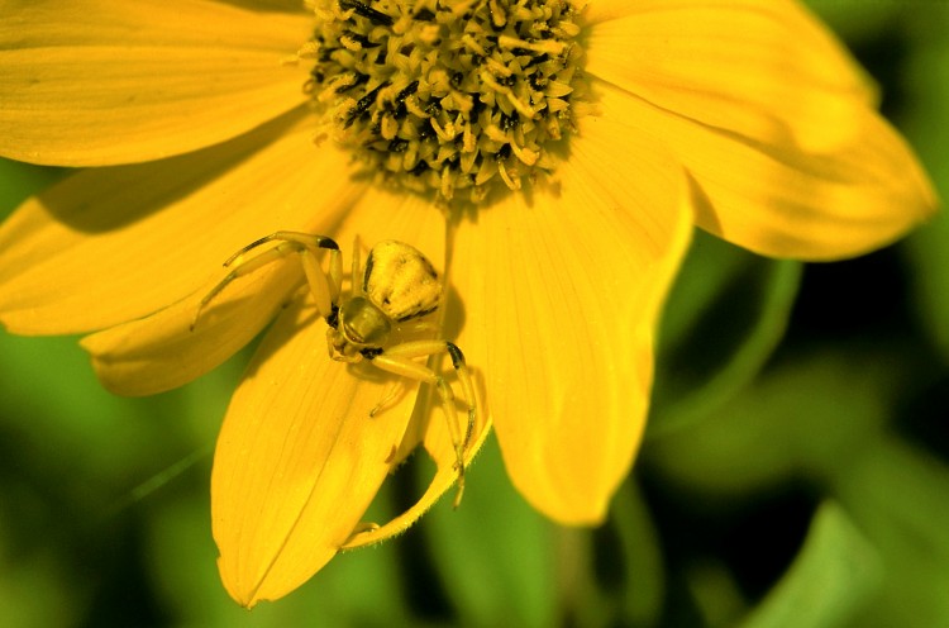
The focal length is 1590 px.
Prompt: How far is the white banded crab spider at [371, 313] from where the picture was taken (centimetres)?
Response: 9.1

Prompt: Please determine how far apart the yellow petal at [310, 432] and the white banded crab spider at [371, 313] are. Report lengths in centimetres.
Response: 0.8

Prompt: What's the z-distance of the yellow petal at [310, 432] from the camera (centimetres)?
Response: 9.2

Prompt: From where this photo was taken, how far away is pixel [940, 269] (centimetres)?
Response: 11.0

Prompt: Depth to pixel [290, 75], please. Report lengths in centimetres.
Response: 9.8

